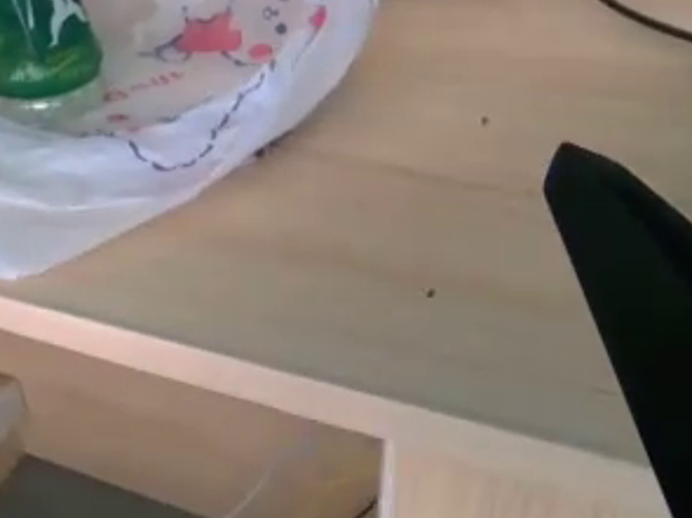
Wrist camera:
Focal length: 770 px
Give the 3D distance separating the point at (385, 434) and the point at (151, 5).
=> About 13.6 inches
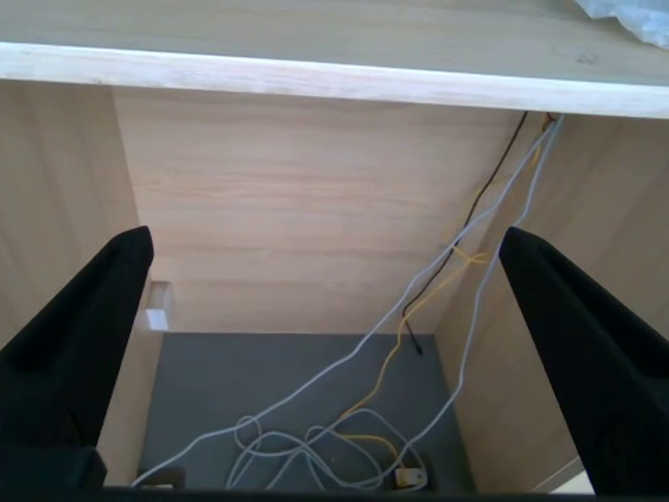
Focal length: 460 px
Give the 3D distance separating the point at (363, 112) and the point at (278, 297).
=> About 19.4 inches
